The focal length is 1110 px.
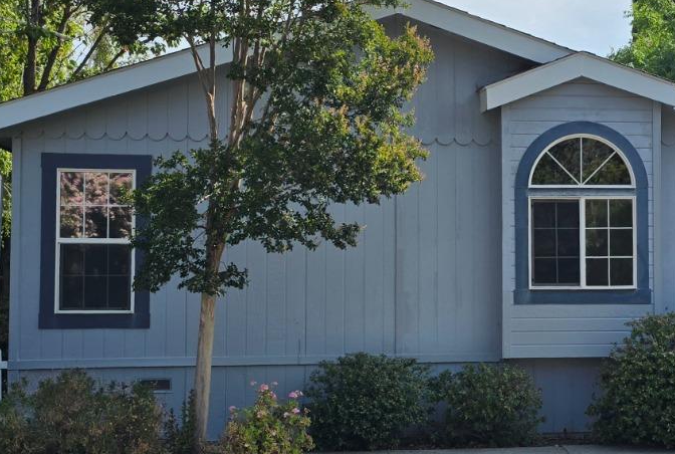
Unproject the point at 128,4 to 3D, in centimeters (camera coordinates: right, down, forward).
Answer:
(-181, -195, 990)

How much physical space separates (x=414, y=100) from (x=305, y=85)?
9.42ft

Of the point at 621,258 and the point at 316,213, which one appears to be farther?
the point at 621,258

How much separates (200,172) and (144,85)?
8.23 ft

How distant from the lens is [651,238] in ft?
39.4

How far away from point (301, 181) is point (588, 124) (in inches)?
157

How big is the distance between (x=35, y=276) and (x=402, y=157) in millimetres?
4460

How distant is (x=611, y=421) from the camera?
11.5 metres

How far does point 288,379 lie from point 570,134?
4067 millimetres

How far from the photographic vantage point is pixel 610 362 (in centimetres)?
1169

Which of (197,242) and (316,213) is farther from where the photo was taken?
(197,242)

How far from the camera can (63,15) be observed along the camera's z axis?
17216mm

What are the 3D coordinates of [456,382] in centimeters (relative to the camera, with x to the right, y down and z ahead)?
(125, 162, 1173)

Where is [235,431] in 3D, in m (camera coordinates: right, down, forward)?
(-0.87, 1.77, 10.03)

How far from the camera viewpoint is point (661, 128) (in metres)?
12.4

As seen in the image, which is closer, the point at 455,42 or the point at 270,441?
the point at 270,441

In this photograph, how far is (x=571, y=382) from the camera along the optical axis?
12.4 meters

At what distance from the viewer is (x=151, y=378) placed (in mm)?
12219

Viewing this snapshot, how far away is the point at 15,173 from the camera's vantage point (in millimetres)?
12097

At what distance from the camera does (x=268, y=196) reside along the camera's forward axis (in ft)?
31.7

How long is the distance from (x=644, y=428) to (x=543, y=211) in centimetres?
256
